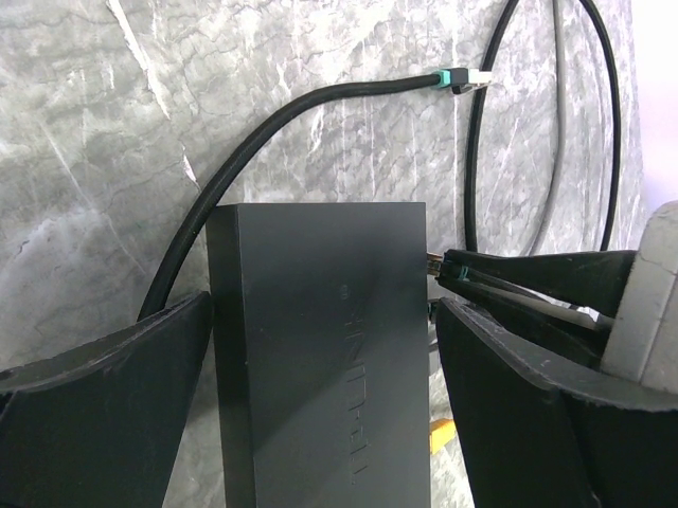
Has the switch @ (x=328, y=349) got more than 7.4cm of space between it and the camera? Yes.
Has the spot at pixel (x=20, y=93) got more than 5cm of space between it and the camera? Yes.
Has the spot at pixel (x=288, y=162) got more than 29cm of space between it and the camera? No.
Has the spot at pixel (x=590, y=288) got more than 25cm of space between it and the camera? No.
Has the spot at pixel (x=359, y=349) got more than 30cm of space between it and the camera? No.
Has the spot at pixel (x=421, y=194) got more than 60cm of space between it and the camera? No.
